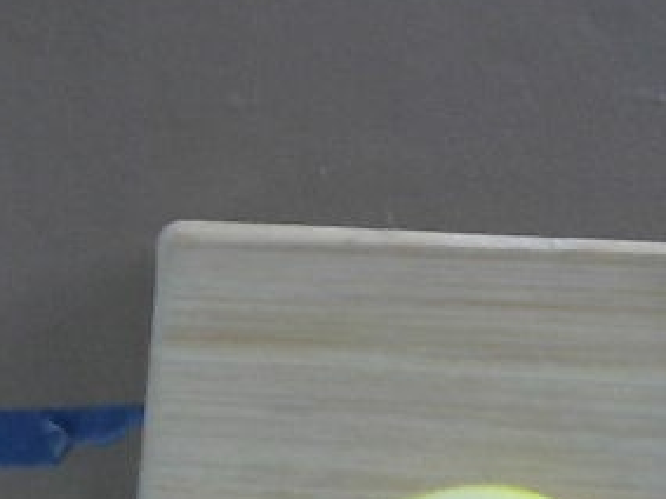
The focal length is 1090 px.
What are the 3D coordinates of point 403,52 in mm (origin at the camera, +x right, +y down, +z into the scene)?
(13, -35, 194)

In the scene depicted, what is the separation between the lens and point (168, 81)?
0.20 meters

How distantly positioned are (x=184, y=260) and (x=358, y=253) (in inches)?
1.13

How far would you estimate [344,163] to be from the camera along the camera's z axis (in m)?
0.19

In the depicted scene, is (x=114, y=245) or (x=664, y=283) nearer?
(x=664, y=283)

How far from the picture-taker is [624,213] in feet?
0.61

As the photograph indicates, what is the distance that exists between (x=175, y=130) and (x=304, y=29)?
30mm

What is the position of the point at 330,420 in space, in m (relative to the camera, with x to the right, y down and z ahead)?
(0.000, 0.027, 0.174)

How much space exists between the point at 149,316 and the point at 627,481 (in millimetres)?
87

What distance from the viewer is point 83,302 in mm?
199

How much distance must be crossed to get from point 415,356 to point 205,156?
0.182 ft

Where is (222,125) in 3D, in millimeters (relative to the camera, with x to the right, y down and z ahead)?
(-20, -22, 198)

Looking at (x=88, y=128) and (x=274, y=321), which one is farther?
(x=88, y=128)

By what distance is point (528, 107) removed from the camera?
7.51 inches

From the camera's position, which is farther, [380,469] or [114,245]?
[114,245]

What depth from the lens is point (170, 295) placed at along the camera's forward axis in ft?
0.59

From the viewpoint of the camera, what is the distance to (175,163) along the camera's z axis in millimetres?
199

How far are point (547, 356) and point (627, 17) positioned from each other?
64mm

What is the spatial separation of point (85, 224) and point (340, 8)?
0.06 metres

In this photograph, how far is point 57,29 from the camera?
203 millimetres

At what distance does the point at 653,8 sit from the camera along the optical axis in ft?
0.62
